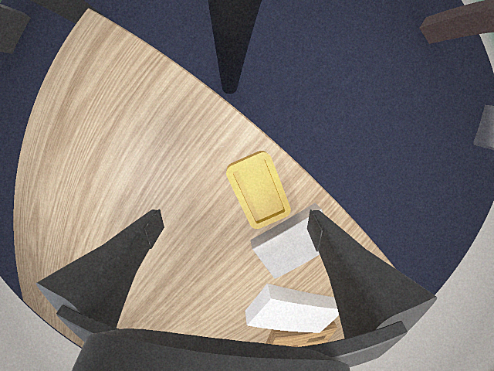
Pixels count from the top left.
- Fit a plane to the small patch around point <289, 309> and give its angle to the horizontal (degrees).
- 0°
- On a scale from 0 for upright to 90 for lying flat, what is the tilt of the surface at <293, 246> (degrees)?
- 90°
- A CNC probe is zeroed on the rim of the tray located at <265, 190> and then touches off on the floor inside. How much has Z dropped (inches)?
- 0.3 in
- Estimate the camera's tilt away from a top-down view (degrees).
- 18°
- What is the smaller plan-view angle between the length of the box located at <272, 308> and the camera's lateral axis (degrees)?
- 27°
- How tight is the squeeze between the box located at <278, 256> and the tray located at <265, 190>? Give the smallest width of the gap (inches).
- 0.5 in
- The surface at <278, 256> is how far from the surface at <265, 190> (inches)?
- 3.7 in
